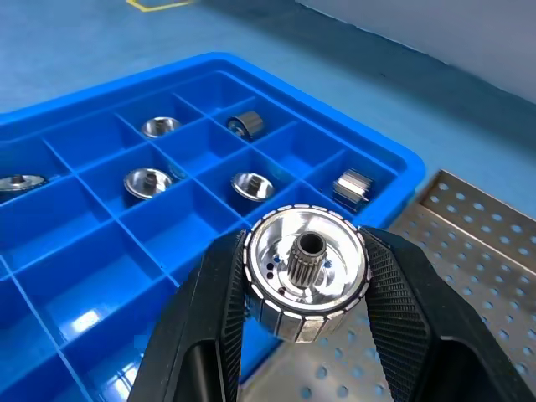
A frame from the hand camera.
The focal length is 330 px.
The real width of the metal rollers located at (306, 271) is roughly thirty-two millimetres.
